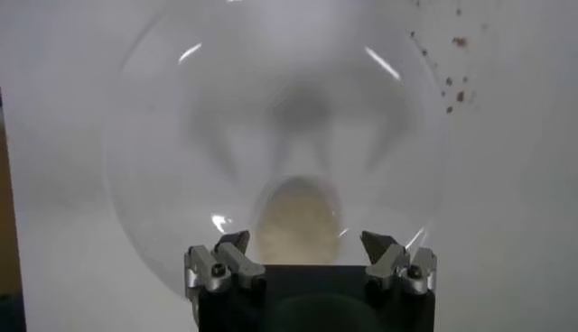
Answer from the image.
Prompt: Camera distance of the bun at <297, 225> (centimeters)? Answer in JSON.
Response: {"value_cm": 29.2}

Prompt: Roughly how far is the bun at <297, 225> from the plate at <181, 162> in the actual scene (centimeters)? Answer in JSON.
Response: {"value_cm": 12.7}

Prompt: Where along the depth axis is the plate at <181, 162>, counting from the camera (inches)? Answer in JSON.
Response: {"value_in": 11.1}

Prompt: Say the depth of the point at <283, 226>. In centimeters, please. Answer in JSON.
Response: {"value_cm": 29.1}

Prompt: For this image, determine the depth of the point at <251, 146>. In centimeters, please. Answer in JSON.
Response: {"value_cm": 28.7}

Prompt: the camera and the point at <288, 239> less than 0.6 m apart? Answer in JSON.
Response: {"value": true}

